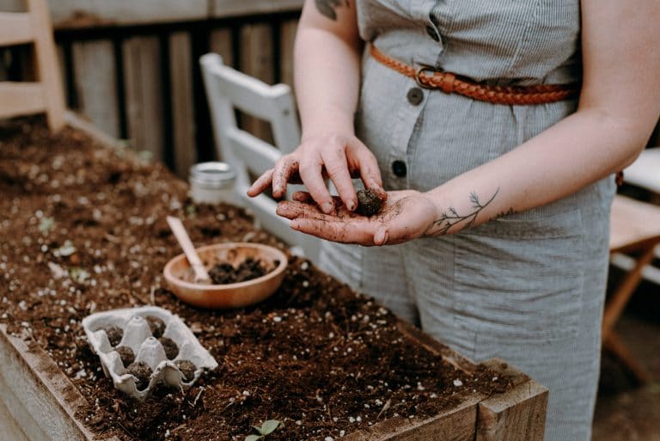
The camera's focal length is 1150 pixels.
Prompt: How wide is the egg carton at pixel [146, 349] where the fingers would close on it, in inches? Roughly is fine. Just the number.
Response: 4

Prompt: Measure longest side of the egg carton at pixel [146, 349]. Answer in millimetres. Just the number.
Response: 156

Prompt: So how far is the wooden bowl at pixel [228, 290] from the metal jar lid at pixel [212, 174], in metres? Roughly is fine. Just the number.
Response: 0.44

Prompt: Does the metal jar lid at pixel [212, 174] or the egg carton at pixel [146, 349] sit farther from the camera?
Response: metal jar lid

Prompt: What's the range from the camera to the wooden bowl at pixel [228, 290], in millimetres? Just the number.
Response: 1382

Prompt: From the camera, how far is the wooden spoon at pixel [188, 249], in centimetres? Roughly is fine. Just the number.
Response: 148

